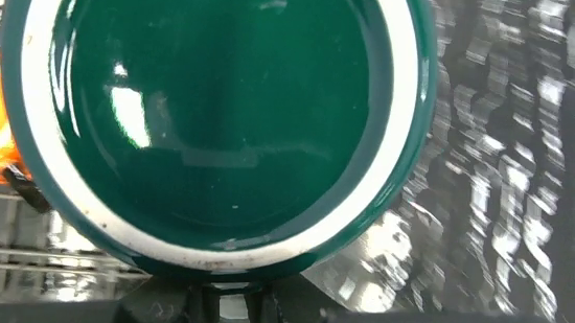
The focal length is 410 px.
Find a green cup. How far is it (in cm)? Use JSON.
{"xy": [217, 92], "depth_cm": 8.5}
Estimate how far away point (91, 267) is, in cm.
35.0
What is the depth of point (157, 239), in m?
0.080
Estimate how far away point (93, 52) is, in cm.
7.9
